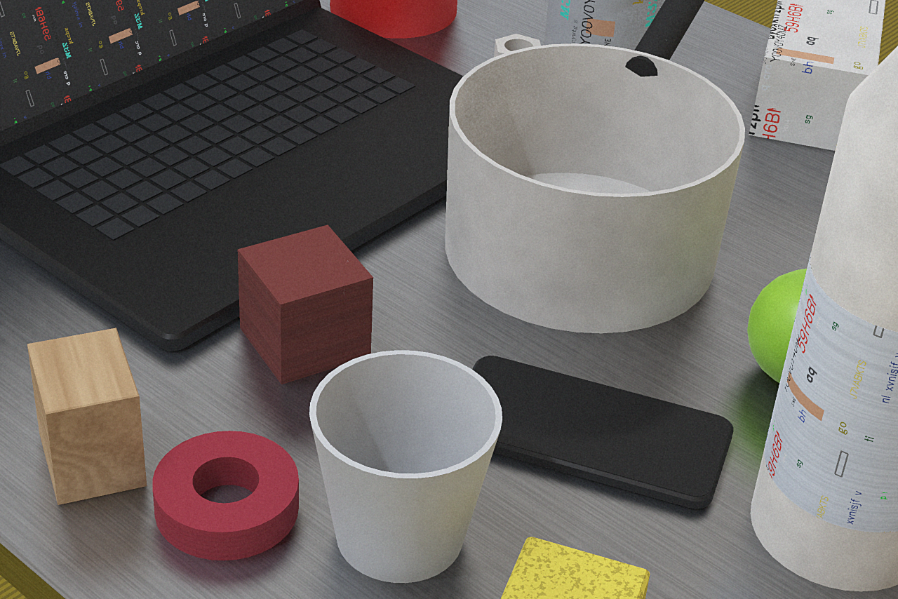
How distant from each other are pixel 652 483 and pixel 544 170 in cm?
29.2

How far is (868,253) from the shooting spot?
0.651 metres

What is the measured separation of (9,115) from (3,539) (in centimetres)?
34.7

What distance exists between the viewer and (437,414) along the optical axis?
0.762 metres

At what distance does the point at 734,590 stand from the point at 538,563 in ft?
0.333

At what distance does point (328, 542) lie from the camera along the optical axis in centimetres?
76.1

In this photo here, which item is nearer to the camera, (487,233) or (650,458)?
(650,458)

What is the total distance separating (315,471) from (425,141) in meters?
0.306

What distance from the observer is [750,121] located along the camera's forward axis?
43.32 inches

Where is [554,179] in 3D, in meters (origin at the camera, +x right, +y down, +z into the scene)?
(0.068, -0.077, 1.020)

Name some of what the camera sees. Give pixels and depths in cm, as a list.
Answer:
- cube [305, 303]: 82.7 cm
- pot [595, 147]: 101.5 cm

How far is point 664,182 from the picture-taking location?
1004 millimetres

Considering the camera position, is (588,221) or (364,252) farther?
(364,252)

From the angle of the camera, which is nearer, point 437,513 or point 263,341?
point 437,513

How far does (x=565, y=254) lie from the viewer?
2.851 ft

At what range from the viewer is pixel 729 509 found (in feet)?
2.605

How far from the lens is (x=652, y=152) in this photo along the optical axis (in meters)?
1.001

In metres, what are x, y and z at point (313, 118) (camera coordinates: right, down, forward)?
(-0.089, -0.120, 1.048)
